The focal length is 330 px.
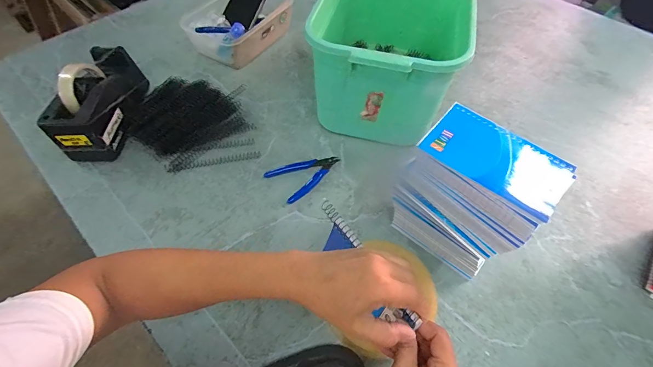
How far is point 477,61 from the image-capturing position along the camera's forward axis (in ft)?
2.37

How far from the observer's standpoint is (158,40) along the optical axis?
0.78 m

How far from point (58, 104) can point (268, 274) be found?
51.3 centimetres

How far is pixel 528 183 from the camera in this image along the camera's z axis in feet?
0.99

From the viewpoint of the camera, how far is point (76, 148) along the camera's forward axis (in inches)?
21.49

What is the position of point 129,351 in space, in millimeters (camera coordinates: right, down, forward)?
(-768, 655, 1268)

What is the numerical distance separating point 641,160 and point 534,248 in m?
0.31

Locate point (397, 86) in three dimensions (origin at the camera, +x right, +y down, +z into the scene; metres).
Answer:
(0.103, -0.141, 0.470)

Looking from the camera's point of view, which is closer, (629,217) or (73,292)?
(73,292)

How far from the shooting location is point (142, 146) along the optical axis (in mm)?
583

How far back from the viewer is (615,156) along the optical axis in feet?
1.92

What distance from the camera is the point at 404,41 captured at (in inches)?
28.82

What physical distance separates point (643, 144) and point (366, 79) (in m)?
0.55

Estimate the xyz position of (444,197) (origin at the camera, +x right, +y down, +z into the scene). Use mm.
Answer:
(129, 15, 358)

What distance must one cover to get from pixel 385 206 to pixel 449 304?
0.17m

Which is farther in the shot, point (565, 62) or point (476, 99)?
point (565, 62)

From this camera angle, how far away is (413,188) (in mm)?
397

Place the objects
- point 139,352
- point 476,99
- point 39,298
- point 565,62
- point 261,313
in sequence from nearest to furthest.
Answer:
point 39,298, point 261,313, point 476,99, point 565,62, point 139,352

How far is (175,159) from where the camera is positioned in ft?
1.86

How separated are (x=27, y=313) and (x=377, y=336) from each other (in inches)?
10.83

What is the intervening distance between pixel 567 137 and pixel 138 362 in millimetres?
1587

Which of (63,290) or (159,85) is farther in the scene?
(159,85)

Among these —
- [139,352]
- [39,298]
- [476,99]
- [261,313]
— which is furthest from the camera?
[139,352]
